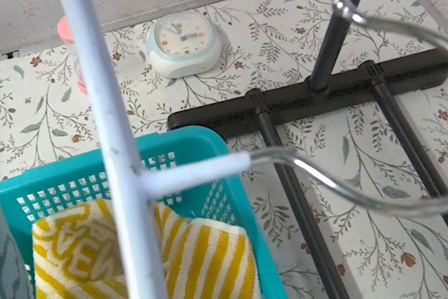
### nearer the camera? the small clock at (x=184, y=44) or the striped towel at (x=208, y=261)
The striped towel.

